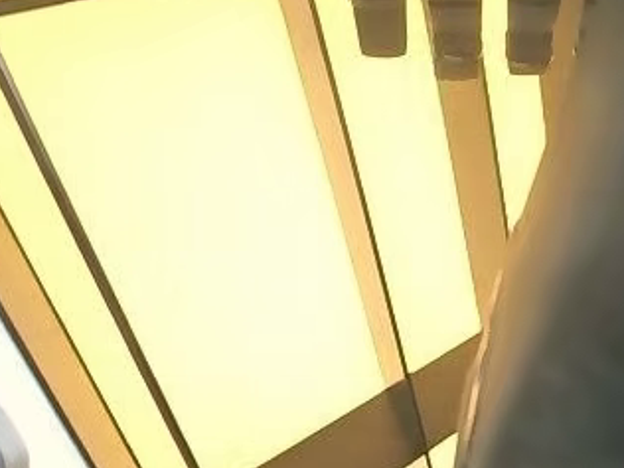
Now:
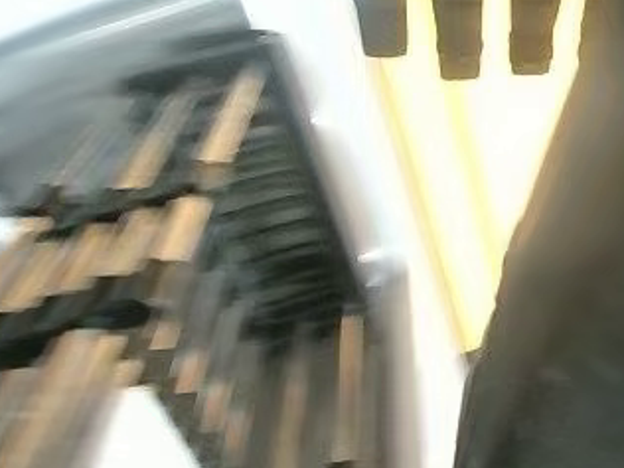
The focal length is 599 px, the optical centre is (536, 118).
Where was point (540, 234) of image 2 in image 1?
on the gripper
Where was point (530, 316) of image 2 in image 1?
on the gripper
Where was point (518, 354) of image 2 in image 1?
on the gripper
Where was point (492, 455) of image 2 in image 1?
on the gripper
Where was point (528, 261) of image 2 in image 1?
on the gripper
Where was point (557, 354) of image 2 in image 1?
on the gripper
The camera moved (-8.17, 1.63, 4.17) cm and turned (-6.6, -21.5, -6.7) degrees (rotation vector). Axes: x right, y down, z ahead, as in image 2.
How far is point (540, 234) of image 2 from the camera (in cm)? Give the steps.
Match in image 1: it moves with the camera, so can't triangulate
Estimated depth ~ 7.3 cm
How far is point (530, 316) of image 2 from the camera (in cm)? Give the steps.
Match in image 1: it moves with the camera, so can't triangulate
Estimated depth ~ 7.6 cm
